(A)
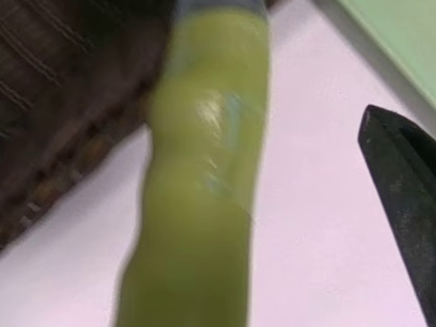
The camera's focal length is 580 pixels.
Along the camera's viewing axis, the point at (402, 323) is 28.2 centimetres out.
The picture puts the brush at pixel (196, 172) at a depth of 11.6 centimetres.
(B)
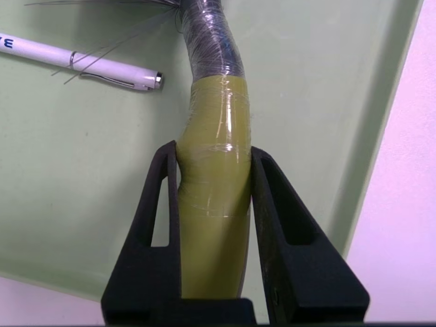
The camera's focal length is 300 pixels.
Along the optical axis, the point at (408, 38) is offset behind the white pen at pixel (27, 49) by 2.6 centimetres.
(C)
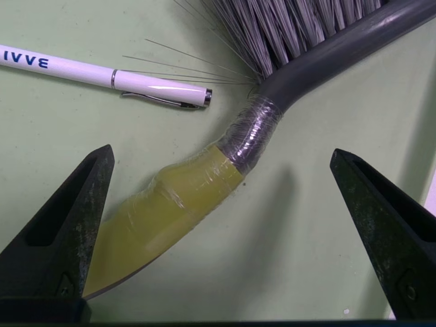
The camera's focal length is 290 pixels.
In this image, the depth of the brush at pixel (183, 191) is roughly 11.8 centimetres.
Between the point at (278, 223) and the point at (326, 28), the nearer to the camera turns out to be the point at (326, 28).
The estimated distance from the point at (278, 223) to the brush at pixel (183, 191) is 6.0 centimetres.
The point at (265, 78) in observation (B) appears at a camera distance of 16.6 centimetres.
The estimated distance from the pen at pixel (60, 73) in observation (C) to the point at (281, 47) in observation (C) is 10.0 centimetres.
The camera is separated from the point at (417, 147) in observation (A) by 11.1 centimetres.
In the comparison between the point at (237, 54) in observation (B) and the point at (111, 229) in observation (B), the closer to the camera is the point at (237, 54) in observation (B).
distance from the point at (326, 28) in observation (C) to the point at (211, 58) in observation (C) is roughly 5.4 centimetres
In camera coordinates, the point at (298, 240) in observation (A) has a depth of 28.0 centimetres.
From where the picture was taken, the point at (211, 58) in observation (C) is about 14.6 centimetres away.
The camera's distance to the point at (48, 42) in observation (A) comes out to 26.5 centimetres.
